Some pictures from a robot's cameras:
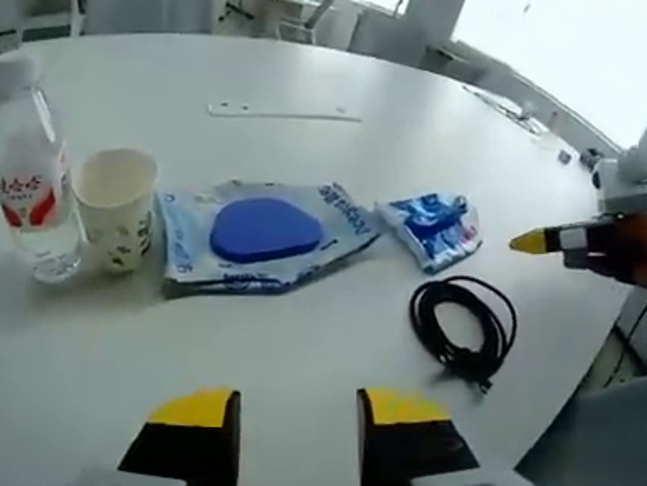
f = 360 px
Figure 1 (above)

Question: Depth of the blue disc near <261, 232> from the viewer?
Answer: 12.7 inches

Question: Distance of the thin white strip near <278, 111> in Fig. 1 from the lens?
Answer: 22.3 inches

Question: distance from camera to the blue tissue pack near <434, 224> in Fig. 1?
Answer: 15.6 inches

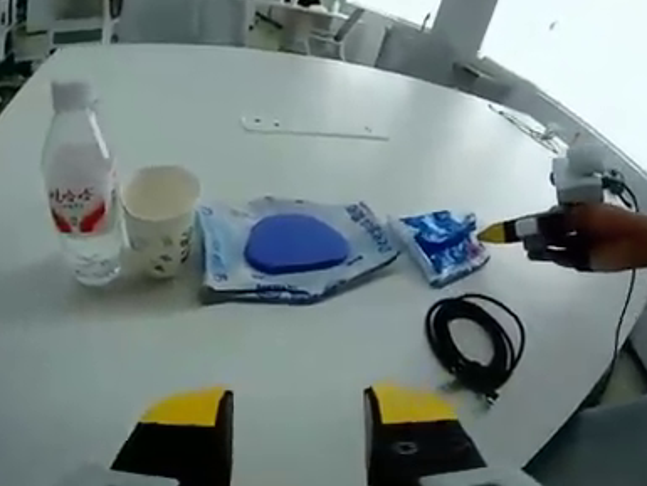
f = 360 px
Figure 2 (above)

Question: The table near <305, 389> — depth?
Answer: 10.0 inches

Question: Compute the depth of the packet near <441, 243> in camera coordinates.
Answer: 16.1 inches

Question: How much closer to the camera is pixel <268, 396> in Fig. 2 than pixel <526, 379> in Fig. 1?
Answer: 2.2 inches

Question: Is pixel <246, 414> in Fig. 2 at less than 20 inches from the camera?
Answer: Yes

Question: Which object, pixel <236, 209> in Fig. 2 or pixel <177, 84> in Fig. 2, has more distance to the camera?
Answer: Pixel <177, 84> in Fig. 2

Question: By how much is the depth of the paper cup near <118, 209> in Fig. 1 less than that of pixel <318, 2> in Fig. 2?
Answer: 118.2 inches

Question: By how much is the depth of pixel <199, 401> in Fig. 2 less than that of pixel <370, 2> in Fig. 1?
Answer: 125.8 inches

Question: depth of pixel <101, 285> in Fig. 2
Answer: 10.3 inches

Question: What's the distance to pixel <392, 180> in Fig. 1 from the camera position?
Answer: 19.7 inches

